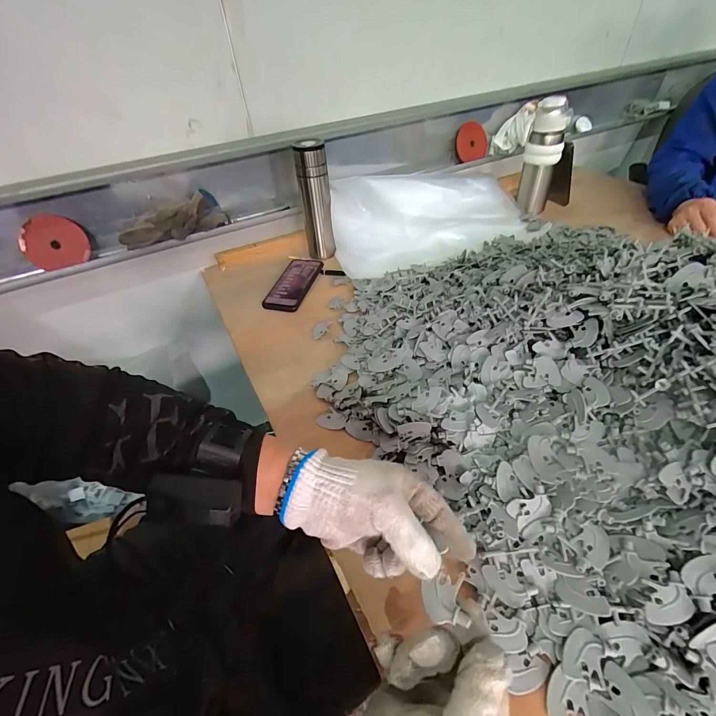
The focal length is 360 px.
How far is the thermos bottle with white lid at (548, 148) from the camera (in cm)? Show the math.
Edges: (552, 95), (541, 213)
Real size: about 29.6 cm
Size in the image = sqrt((552 - 541)^2 + (213 - 95)^2) = 119 px
Distance from the camera = focal length * real size / size in the image = 360 * 29.6 / 119 = 89.5 cm
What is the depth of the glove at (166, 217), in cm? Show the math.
Edges: (118, 241), (219, 205)
Real size: about 21.6 cm
Size in the image = sqrt((219 - 118)^2 + (241 - 205)^2) = 107 px
Distance from the camera = focal length * real size / size in the image = 360 * 21.6 / 107 = 72.7 cm
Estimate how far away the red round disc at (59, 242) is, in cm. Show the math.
Edges: (18, 242), (90, 242)
Real size: about 13.3 cm
Size in the image = 90 - 18 = 72 px
Distance from the camera = focal length * real size / size in the image = 360 * 13.3 / 72 = 66.5 cm
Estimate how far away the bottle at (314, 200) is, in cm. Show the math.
Edges: (308, 139), (323, 260)
Real size: about 26.4 cm
Size in the image = sqrt((323 - 308)^2 + (260 - 139)^2) = 122 px
Distance from the camera = focal length * real size / size in the image = 360 * 26.4 / 122 = 77.9 cm
